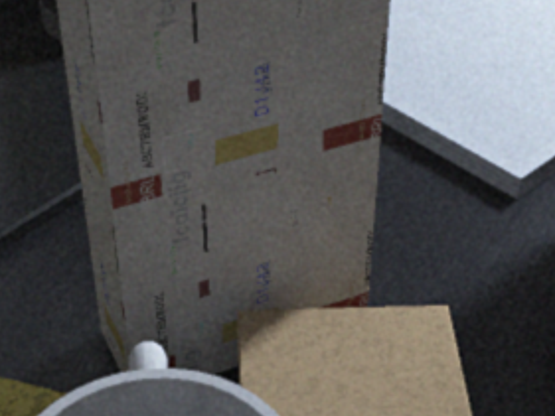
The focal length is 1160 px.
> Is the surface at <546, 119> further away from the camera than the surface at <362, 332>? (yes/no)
yes
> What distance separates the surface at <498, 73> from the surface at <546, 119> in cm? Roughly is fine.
4 centimetres
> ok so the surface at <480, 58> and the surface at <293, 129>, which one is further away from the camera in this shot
the surface at <480, 58>
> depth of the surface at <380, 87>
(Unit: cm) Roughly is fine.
36 centimetres
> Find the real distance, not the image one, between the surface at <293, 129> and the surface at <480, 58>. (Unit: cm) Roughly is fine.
23 centimetres
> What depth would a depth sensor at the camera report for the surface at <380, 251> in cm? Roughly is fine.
46 centimetres
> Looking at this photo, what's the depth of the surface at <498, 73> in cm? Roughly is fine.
55 centimetres
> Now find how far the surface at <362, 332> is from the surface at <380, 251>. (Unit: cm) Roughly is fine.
9 centimetres
